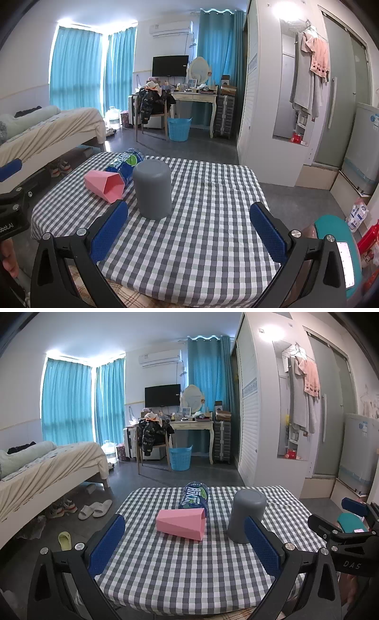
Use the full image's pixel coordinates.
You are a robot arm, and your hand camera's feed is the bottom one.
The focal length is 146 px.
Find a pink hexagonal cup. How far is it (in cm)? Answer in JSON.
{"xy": [182, 524], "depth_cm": 27.0}
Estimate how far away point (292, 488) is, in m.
1.19
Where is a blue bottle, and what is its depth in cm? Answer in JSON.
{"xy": [195, 495], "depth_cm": 33.8}
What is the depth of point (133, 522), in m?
0.34
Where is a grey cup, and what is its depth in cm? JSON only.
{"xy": [245, 503], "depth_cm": 24.3}
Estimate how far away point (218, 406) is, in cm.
239.4
